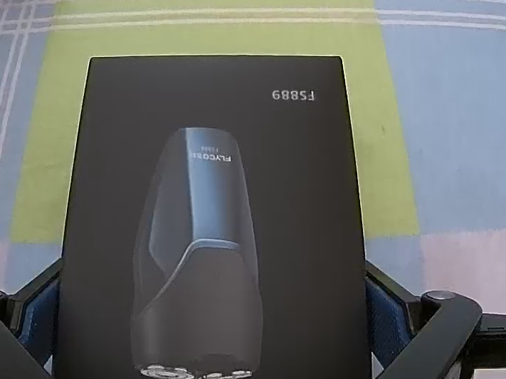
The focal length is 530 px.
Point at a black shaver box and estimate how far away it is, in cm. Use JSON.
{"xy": [213, 273], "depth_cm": 11.2}
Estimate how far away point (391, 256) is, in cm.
17.4
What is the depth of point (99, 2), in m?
0.233
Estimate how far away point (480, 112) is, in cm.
20.1
